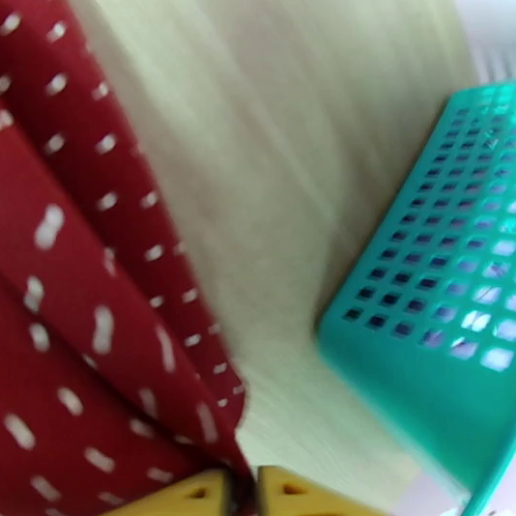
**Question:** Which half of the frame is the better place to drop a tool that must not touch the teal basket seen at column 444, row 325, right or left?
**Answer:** Left.

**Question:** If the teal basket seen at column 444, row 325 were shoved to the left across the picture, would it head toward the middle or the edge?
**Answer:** The middle.

